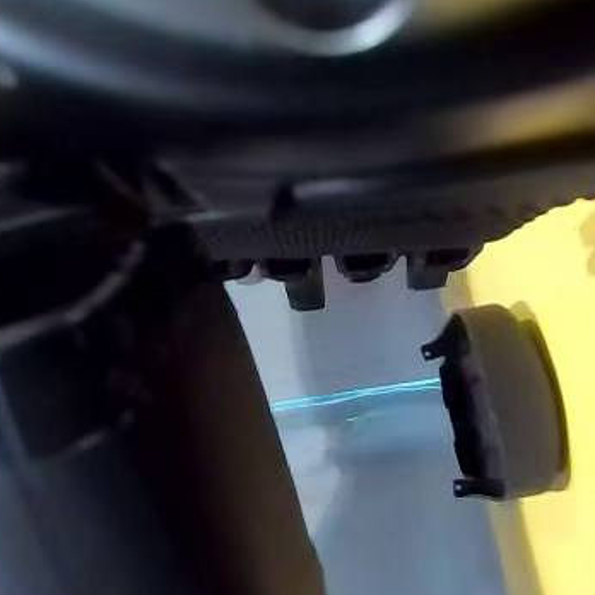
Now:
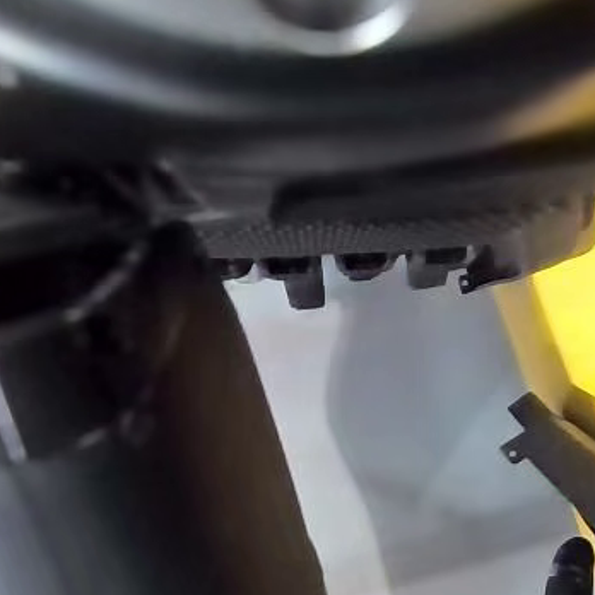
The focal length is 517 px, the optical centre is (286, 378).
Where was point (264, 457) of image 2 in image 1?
on the gripper
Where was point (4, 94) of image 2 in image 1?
on the gripper
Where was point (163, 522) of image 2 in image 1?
on the gripper
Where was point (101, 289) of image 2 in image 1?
on the gripper
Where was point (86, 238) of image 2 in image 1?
on the gripper
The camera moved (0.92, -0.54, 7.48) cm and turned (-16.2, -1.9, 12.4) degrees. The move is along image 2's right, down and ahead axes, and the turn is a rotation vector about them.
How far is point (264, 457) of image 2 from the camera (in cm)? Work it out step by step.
Match in image 1: it moves with the camera, so can't triangulate
Depth by eye ≈ 6.7 cm
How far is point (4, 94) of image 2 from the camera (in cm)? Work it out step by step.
Match in image 1: it moves with the camera, so can't triangulate
Depth by eye ≈ 4.9 cm
